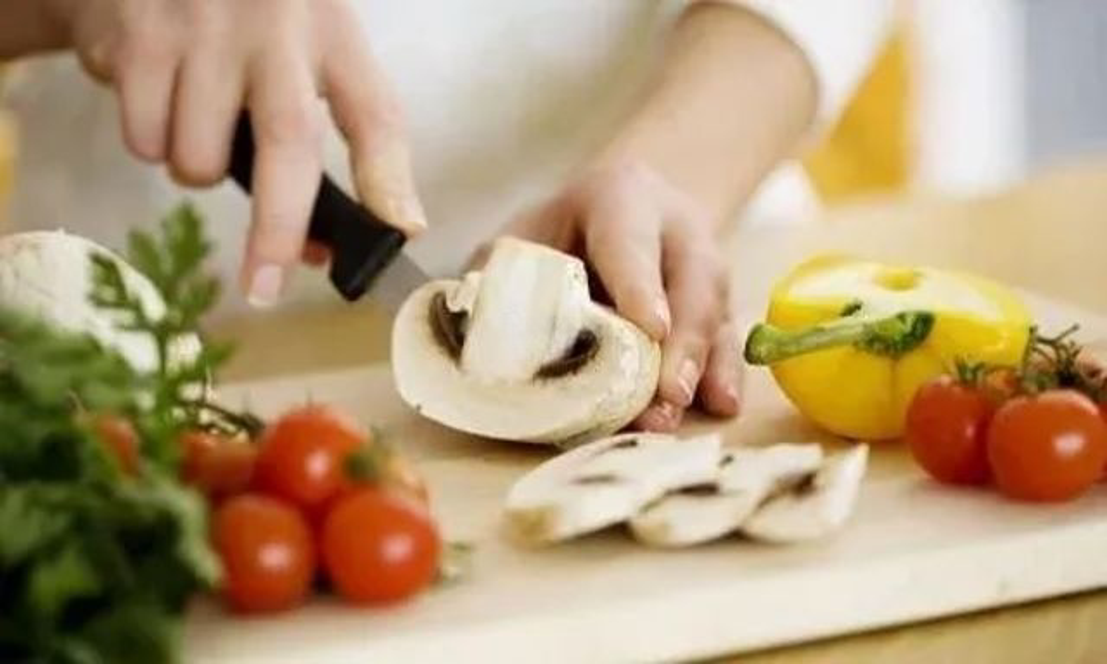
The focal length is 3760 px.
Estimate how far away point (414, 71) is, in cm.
142.8
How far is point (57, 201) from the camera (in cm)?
147.2
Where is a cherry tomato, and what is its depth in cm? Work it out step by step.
Pixel: (263, 554)
Edges: (244, 493), (281, 609)
Size in pixels = sqrt((281 - 244)^2 + (609 - 493)^2) = 122 px
Actual size ≈ 3.3 cm
Distance = focal length * actual size / size in pixels = 3760 * 3.3 / 122 = 101.7 cm
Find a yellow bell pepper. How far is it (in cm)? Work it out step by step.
Pixel: (881, 339)
Edges: (746, 357), (1030, 315)
Size in pixels = sqrt((1030 - 746)^2 + (357 - 315)^2) = 287 px
Actual size ≈ 9.0 cm
Distance = focal length * actual size / size in pixels = 3760 * 9.0 / 287 = 117.9 cm
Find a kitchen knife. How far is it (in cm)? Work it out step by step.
Pixel: (345, 236)
Edges: (234, 135), (409, 293)
Size in pixels = sqrt((409 - 234)^2 + (293 - 135)^2) = 236 px
Actual size ≈ 7.5 cm
Distance = focal length * actual size / size in pixels = 3760 * 7.5 / 236 = 119.5 cm
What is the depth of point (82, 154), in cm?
146.3
